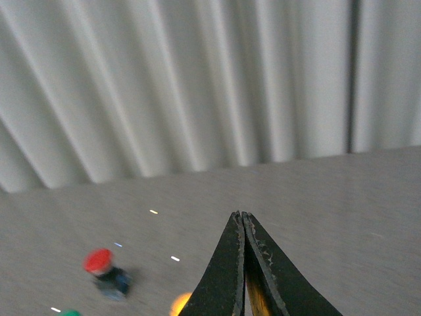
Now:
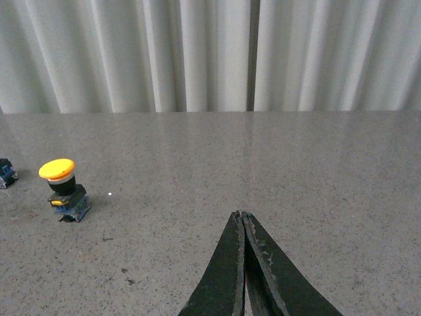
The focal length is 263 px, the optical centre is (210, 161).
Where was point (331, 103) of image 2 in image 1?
out of view
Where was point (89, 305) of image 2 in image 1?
out of view
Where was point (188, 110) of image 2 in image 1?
[275, 158]
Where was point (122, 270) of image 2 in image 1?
out of view
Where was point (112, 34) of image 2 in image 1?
[189, 94]
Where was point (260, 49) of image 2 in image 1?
[361, 83]
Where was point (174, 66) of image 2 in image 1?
[256, 113]
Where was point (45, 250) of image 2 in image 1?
out of view
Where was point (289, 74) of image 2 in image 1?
[396, 103]
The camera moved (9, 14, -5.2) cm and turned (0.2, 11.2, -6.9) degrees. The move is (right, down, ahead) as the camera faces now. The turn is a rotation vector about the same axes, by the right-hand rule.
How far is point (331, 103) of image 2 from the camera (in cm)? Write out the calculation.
Match in image 1: out of view, so can't triangulate
Depth by eye ≈ 68.9 cm
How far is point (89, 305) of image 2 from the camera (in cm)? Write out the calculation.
Match in image 1: out of view, so can't triangulate
Depth by eye ≈ 24.1 cm
